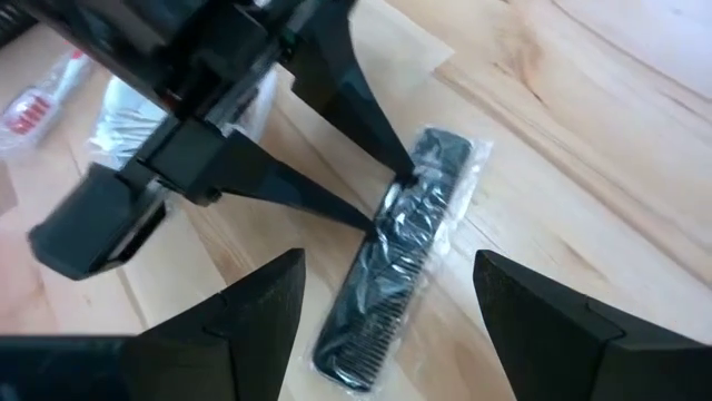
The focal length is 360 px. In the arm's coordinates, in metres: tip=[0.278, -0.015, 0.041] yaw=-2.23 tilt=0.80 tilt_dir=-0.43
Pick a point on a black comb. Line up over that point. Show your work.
Black comb: pixel (364, 319)
Spot straight below the gripper: (408, 294)
Offset right in the picture: about -0.020 m
Offset up in the picture: about -0.010 m
Picture right, in the arm's axes = (cos(yaw), sin(yaw)) = (cos(-2.23), sin(-2.23)) = (-0.612, -0.790)
Picture up, in the arm's axes = (-sin(yaw), cos(yaw)) = (0.790, -0.612)
Move = offset right * picture right + offset up * picture up = -0.020 * (-0.612, -0.790) + (-0.010) * (0.790, -0.612) = (0.004, 0.022) m
Goal = tip + move = (0.278, -0.015) + (0.004, 0.022) = (0.282, 0.007) m
Distance to move = sqrt(0.004^2 + 0.022^2) = 0.022 m
Lined up before the move (within 0.02 m)? 0.022 >= 0.02, so no
